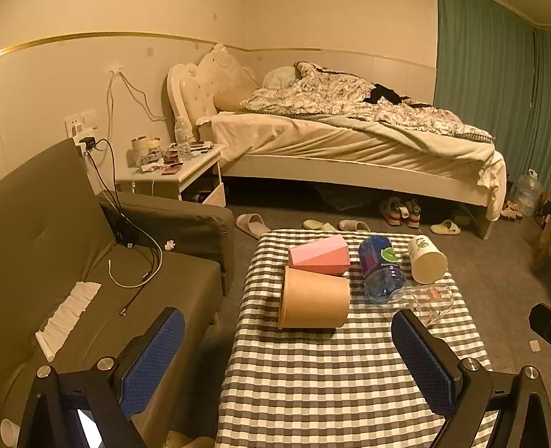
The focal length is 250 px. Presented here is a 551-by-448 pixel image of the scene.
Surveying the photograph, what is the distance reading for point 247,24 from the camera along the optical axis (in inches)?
85.54

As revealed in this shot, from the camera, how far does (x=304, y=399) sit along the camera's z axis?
25.3 cm

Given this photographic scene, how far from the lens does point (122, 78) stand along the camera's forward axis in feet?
2.975

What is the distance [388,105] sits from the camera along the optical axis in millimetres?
1511

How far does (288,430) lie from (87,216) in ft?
2.947

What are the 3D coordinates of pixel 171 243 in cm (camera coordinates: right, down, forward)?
(-35.8, 6.5, 82.3)

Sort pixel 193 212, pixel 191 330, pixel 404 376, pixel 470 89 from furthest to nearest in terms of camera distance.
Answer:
pixel 470 89 > pixel 193 212 > pixel 191 330 > pixel 404 376

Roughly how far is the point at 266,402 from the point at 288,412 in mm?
30

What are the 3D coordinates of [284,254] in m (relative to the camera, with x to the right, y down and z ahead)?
(0.018, 0.059, 0.486)

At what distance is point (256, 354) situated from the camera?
1.012 ft

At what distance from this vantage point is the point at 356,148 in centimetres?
128.4

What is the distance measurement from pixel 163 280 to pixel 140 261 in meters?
0.143

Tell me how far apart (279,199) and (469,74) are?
2745 millimetres

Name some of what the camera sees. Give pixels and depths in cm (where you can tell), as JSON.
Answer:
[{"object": "brown paper cup", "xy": [315, 299], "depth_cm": 30.6}, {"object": "blue cup", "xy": [379, 268], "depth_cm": 35.9}, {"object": "white paper cup", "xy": [426, 259], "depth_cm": 38.4}, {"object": "grey sofa", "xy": [50, 270]}, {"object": "bed", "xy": [358, 142], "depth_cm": 126.8}, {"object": "nightstand", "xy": [193, 168], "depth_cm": 105.2}]

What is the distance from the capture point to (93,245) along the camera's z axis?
0.748 meters

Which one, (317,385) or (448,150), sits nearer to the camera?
(317,385)

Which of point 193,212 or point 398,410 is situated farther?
point 193,212

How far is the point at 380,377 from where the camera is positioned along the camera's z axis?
0.880ft
